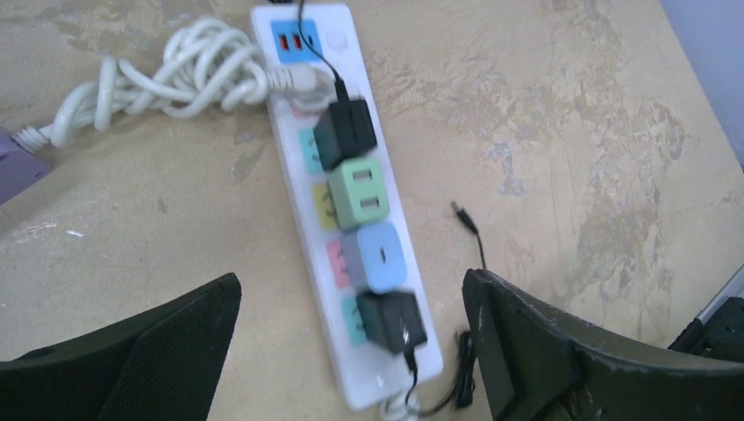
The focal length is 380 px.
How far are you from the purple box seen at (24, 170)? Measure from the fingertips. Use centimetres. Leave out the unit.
22.6
